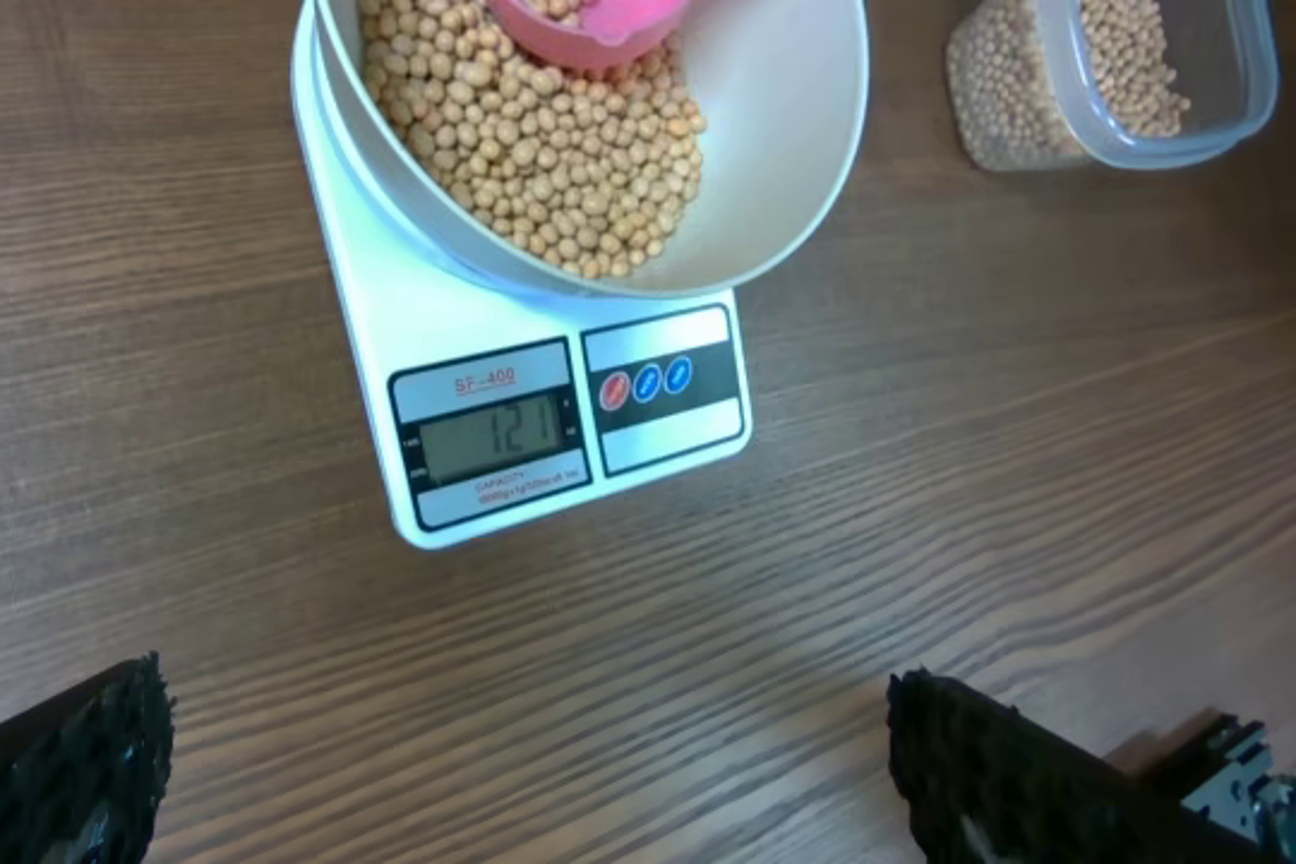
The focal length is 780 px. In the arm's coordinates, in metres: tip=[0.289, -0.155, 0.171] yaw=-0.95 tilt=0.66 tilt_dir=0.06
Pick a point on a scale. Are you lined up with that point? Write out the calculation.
Scale: pixel (555, 397)
Going straight down, the gripper lands at: (341, 575)
Offset right in the picture ≈ 0.071 m
Offset up in the picture ≈ 0.063 m
Picture right, in the arm's axes = (cos(yaw), sin(yaw)) = (cos(-0.95), sin(-0.95)) = (0.582, -0.813)
Picture up, in the arm's axes = (-sin(yaw), cos(yaw)) = (0.813, 0.582)
Move = offset right * picture right + offset up * picture up = 0.071 * (0.582, -0.813) + 0.063 * (0.813, 0.582) = (0.093, -0.021) m
Goal = tip + move = (0.289, -0.155) + (0.093, -0.021) = (0.382, -0.176) m
Length of the move = sqrt(0.093^2 + (-0.021)^2) = 0.095 m
Lined up (within 0.02 m)? 0.095 >= 0.02, so no
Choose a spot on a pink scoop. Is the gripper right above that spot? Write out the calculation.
Pink scoop: pixel (591, 49)
Going straight down, the gripper lands at: (341, 575)
Offset right in the picture ≈ 0.061 m
Offset up in the picture ≈ 0.164 m
Picture right, in the arm's axes = (cos(yaw), sin(yaw)) = (cos(-0.95), sin(-0.95)) = (0.582, -0.813)
Picture up, in the arm's axes = (-sin(yaw), cos(yaw)) = (0.813, 0.582)
Move = offset right * picture right + offset up * picture up = 0.061 * (0.582, -0.813) + 0.164 * (0.813, 0.582) = (0.169, 0.046) m
Goal = tip + move = (0.289, -0.155) + (0.169, 0.046) = (0.458, -0.109) m
Length of the move = sqrt(0.169^2 + 0.046^2) = 0.175 m
Lined up (within 0.02 m)? 0.175 >= 0.02, so no
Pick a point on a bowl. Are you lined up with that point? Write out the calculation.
Bowl: pixel (774, 49)
Going straight down, the gripper lands at: (341, 575)
Offset right in the picture ≈ 0.125 m
Offset up in the picture ≈ 0.176 m
Picture right, in the arm's axes = (cos(yaw), sin(yaw)) = (cos(-0.95), sin(-0.95)) = (0.582, -0.813)
Picture up, in the arm's axes = (-sin(yaw), cos(yaw)) = (0.813, 0.582)
Move = offset right * picture right + offset up * picture up = 0.125 * (0.582, -0.813) + 0.176 * (0.813, 0.582) = (0.216, 0.001) m
Goal = tip + move = (0.289, -0.155) + (0.216, 0.001) = (0.505, -0.154) m
Length of the move = sqrt(0.216^2 + 0.001^2) = 0.216 m
Lined up (within 0.02 m)? 0.216 >= 0.02, so no
